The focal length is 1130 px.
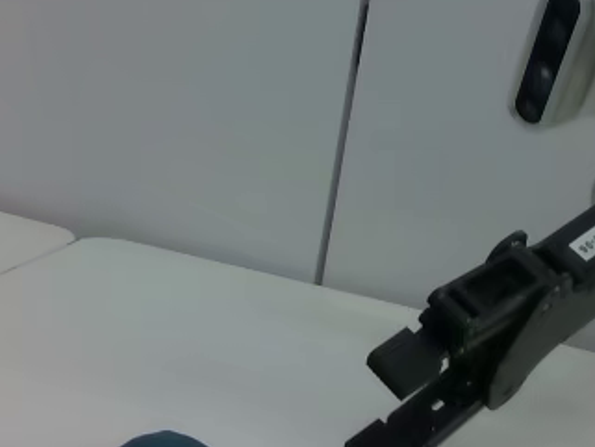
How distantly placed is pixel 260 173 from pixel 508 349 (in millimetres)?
394

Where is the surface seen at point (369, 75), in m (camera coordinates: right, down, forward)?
(0.050, -0.103, 0.786)

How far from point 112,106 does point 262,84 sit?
12.0cm

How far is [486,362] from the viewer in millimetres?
465

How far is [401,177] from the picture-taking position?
796 millimetres

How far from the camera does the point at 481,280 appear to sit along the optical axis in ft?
1.490

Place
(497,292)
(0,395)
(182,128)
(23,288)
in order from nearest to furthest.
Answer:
(497,292) → (0,395) → (23,288) → (182,128)

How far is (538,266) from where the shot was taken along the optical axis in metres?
0.452

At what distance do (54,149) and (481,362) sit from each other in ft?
1.613

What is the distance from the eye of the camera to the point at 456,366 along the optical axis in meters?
0.468

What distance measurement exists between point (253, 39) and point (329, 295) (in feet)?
0.624

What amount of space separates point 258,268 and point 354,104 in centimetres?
14.3

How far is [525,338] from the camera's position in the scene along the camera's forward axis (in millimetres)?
456

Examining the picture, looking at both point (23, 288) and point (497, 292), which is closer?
point (497, 292)

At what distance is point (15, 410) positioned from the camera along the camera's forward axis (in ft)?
1.794

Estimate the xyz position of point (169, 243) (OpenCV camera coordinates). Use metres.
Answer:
(-0.097, 0.016, 0.855)

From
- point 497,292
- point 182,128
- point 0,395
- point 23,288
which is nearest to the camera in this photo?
point 497,292

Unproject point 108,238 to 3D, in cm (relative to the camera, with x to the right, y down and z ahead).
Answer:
(-14.4, 1.1, 85.3)

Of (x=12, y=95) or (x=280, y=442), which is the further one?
(x=12, y=95)

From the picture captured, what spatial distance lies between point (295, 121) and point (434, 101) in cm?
10.0

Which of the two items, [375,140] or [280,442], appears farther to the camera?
[375,140]

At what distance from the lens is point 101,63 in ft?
2.749

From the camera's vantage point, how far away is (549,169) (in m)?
0.768
